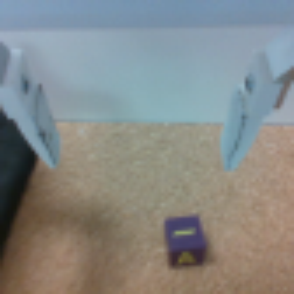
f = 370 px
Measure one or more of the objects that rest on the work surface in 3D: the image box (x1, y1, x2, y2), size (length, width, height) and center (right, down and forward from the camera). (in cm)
purple cube: [164, 217, 206, 266]; [3.6, 3.5, 3.5]; [3.5, 9.2, 35.4] cm

